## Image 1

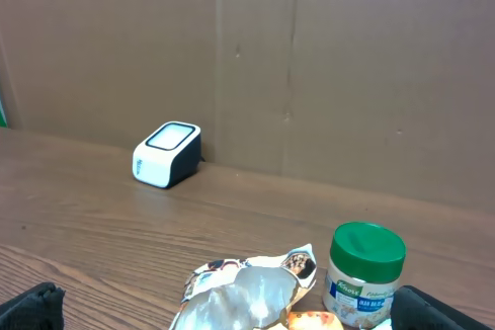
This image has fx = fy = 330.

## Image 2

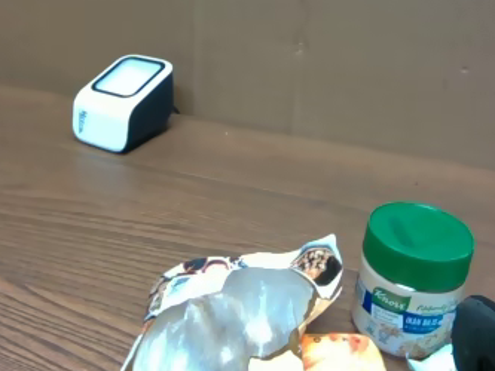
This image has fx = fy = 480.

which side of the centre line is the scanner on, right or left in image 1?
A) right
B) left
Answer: B) left
